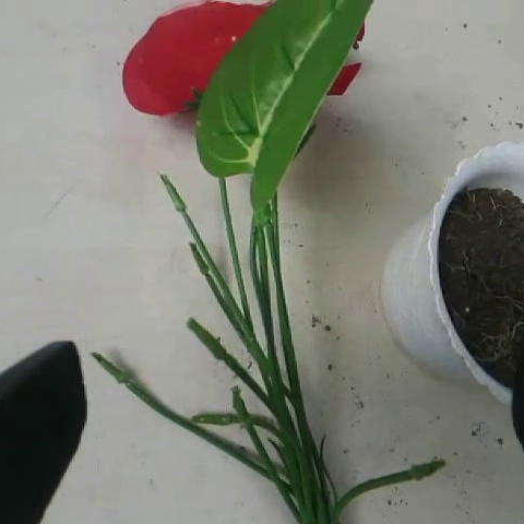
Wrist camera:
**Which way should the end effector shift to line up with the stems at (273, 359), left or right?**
Left

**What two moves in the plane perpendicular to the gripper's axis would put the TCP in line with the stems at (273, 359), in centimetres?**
1.1 centimetres to the left; 7.5 centimetres down

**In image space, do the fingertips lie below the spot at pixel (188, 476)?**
No

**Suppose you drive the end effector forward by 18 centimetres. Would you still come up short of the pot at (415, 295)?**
No

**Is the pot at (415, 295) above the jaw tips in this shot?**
Yes

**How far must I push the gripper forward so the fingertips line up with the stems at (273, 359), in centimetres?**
Roughly 12.3 centimetres

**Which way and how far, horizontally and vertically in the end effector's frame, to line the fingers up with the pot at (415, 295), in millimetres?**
53 millimetres to the right; 38 millimetres down

